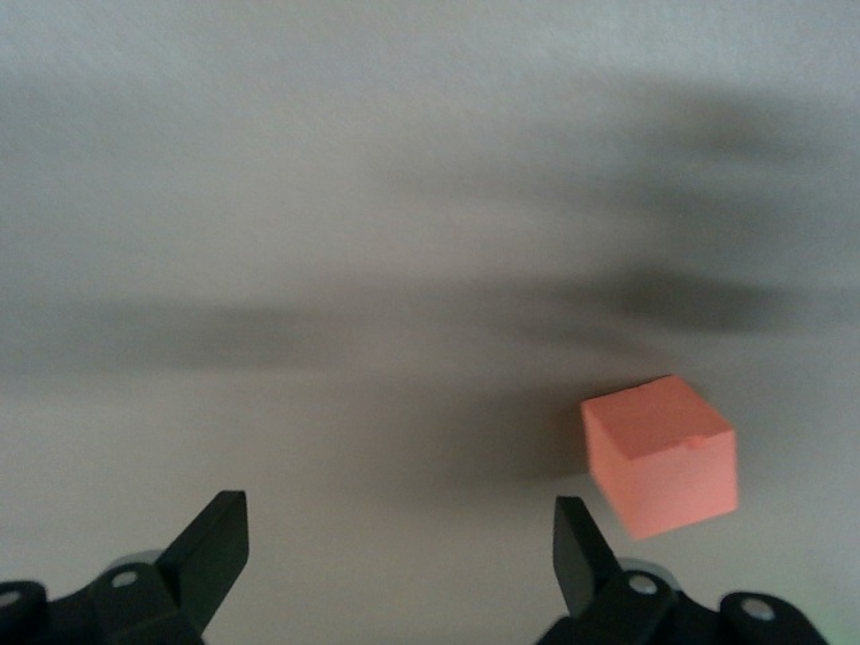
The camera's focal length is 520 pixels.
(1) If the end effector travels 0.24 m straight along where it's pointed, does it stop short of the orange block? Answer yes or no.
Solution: No
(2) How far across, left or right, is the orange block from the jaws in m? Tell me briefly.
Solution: 0.126 m to the right or so.
